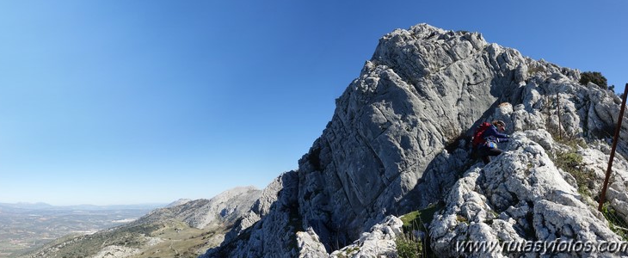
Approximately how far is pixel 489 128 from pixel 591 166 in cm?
621

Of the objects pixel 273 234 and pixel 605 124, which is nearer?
pixel 605 124

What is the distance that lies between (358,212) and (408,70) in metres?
23.4

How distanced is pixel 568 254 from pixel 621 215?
7153 mm

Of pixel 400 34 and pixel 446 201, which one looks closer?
pixel 446 201

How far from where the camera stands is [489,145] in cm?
2180

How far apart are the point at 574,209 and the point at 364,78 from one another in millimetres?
36536

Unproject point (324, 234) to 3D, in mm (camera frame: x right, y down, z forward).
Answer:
(1568, 15128, 42659)

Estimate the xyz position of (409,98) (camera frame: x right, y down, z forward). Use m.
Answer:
(13.72, -4.40, 42.99)

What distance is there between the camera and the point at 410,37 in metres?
52.5

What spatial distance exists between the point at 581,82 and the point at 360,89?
27.7m

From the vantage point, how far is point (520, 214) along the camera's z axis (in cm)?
1427

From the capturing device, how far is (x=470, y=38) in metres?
49.5

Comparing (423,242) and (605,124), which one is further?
(605,124)

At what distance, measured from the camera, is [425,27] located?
5786 centimetres

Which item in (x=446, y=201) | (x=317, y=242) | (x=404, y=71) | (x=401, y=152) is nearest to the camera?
(x=446, y=201)

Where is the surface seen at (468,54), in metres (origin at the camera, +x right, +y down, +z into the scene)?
(24.44, -11.77, 47.41)

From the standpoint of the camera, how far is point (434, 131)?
40625mm

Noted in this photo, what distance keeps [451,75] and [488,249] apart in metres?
37.9

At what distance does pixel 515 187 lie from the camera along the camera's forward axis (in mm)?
16421

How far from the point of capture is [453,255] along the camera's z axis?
13.4 meters

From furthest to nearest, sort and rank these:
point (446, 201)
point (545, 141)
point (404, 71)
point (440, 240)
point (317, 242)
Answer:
point (404, 71) → point (317, 242) → point (545, 141) → point (446, 201) → point (440, 240)

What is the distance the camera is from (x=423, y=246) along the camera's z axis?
1500 centimetres
